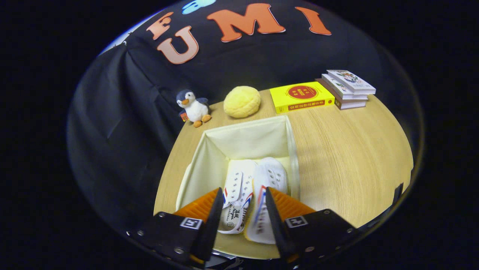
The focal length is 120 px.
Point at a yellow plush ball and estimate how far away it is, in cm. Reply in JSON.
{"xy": [241, 102], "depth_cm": 46.4}
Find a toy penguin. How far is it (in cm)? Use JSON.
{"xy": [195, 105], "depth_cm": 58.0}
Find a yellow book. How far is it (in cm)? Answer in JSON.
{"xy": [307, 95], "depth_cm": 44.6}
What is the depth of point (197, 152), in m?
0.250
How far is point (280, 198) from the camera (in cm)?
10.8
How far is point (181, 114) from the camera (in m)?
0.614
